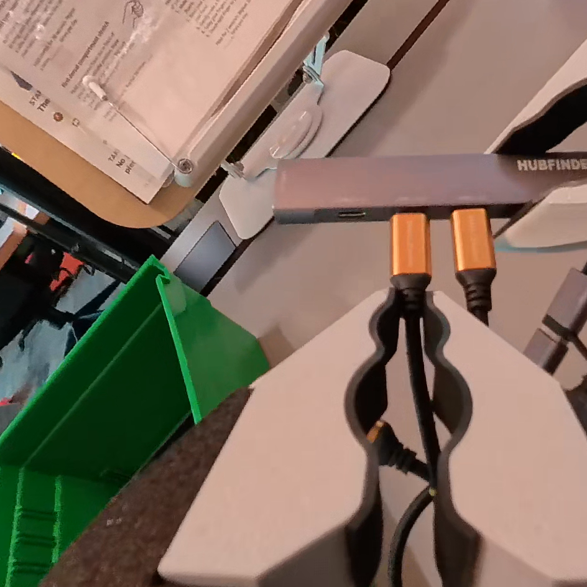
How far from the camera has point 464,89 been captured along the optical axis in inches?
15.84

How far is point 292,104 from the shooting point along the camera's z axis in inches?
24.95

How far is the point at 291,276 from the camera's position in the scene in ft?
1.48

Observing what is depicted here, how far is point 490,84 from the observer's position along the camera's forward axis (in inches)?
14.95

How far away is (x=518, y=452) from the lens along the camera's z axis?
0.07m

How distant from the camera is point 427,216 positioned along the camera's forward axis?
151mm

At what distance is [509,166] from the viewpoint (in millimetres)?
148

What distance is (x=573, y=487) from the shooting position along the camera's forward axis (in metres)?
0.07

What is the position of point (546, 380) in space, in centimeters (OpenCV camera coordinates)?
(5.0, 1.7, 8.8)

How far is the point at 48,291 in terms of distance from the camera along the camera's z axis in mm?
2710
